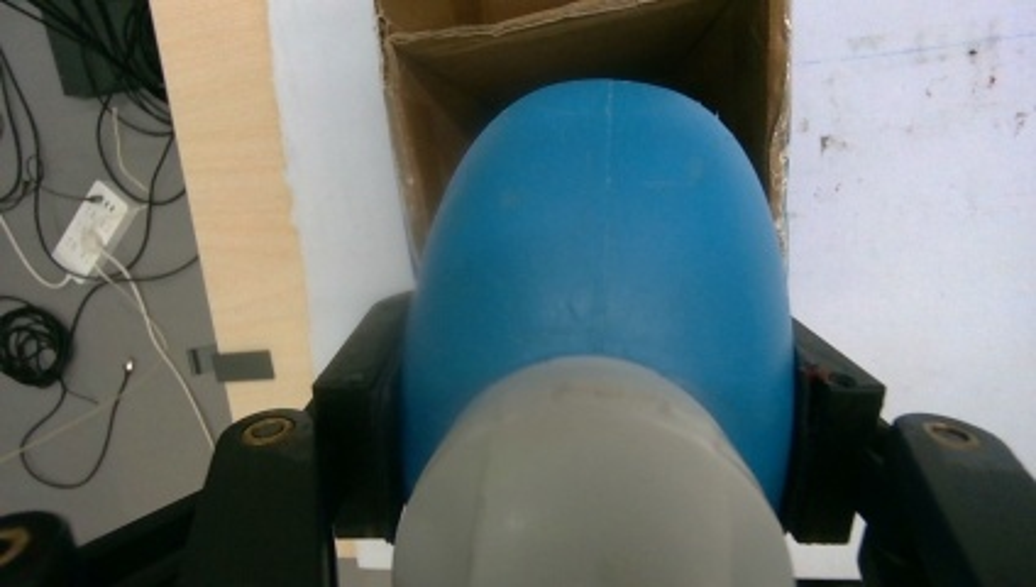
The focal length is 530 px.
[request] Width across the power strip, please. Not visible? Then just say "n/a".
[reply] 10.8 centimeters
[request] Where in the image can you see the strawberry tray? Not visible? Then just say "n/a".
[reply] n/a
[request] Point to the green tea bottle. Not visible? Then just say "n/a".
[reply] n/a
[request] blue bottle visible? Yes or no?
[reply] yes
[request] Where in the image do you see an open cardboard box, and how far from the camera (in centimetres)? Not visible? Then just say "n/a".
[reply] (428, 74), 15.8 centimeters
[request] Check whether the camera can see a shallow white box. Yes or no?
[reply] no
